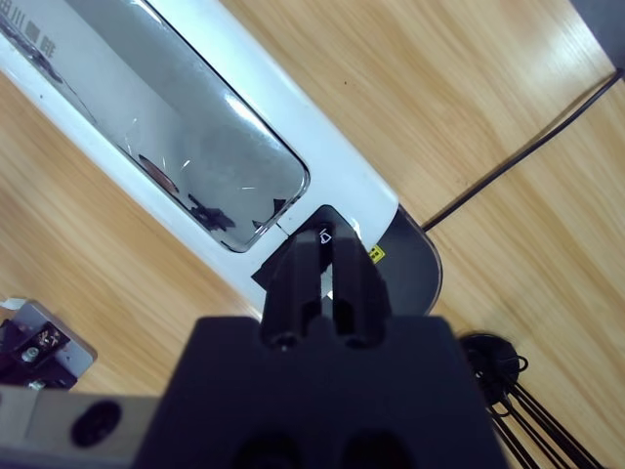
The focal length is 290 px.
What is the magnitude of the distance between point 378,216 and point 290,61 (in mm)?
262

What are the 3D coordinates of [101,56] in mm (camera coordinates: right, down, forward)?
(-87, -76, 112)

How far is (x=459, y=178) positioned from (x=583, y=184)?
0.15 meters

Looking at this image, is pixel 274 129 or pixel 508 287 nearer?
pixel 274 129

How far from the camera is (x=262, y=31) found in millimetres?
303

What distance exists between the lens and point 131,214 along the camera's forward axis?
1.106 feet

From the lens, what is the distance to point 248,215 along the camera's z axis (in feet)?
0.41

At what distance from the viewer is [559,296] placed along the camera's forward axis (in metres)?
0.37

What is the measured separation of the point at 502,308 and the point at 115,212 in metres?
0.49

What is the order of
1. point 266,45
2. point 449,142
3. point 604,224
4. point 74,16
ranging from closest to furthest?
1. point 74,16
2. point 266,45
3. point 449,142
4. point 604,224

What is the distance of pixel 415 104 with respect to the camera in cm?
32.0

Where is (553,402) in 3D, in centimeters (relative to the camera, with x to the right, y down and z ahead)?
(32.8, 21.7, 40.1)

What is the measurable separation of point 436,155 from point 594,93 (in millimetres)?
194

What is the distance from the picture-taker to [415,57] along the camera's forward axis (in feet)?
1.02

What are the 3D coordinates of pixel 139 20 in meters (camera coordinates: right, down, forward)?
(-0.070, -0.089, 0.110)

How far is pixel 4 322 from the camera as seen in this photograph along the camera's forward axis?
0.35m

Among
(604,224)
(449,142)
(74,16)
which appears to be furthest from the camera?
(604,224)

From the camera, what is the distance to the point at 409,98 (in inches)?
12.54

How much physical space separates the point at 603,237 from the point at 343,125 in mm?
351

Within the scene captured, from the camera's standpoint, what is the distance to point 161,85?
11.5 cm

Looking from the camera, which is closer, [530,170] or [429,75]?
[429,75]

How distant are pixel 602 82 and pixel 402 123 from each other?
0.769ft

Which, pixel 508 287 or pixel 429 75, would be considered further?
pixel 508 287
